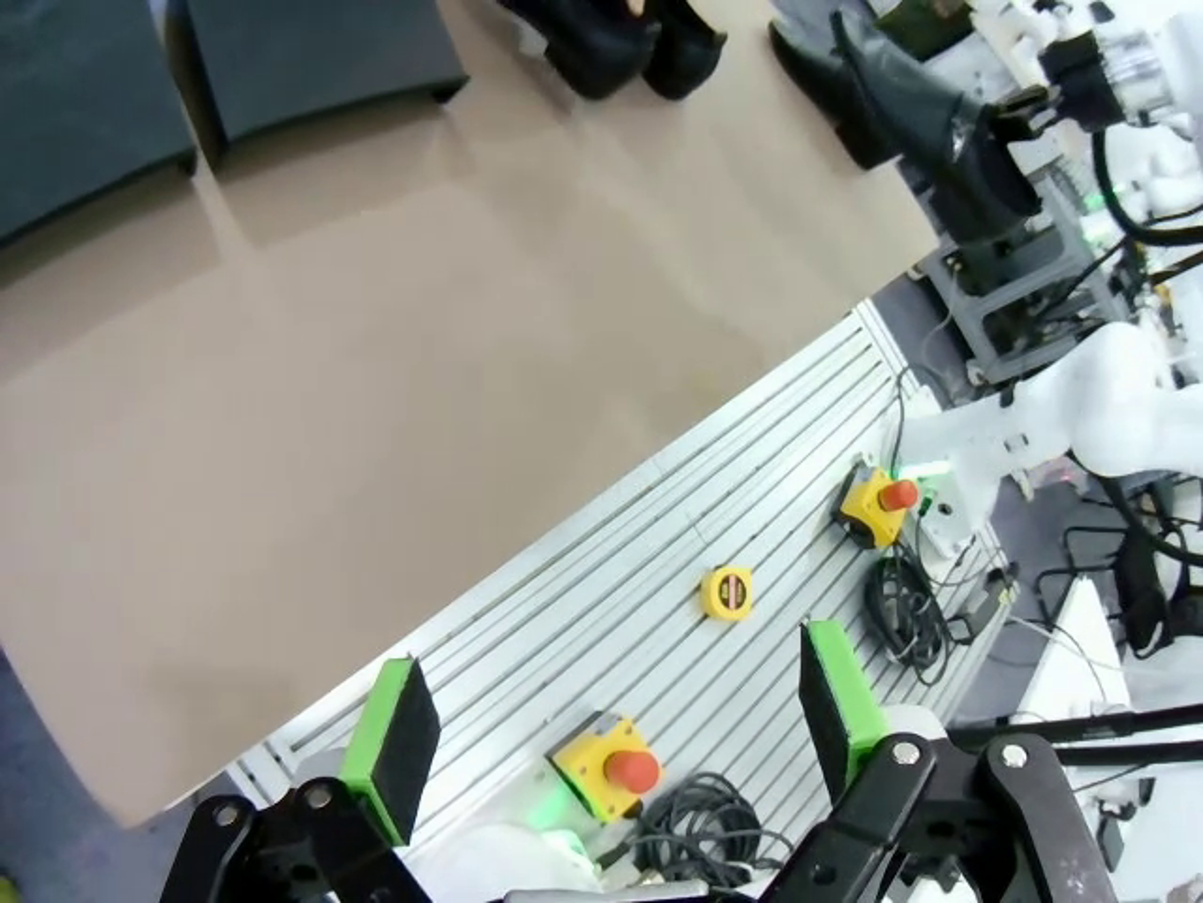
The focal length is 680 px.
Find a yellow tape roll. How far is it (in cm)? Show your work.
Position in the image: (728, 593)
Edge pixels: (726, 565), (726, 621)
Size in the image = 621 - 565 = 56 px
Actual size: about 6.2 cm
Distance from the camera = focal length * actual size / size in the image = 680 * 6.2 / 56 = 75.3 cm
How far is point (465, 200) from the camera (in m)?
0.550
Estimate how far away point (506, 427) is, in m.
0.521
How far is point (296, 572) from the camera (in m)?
0.419
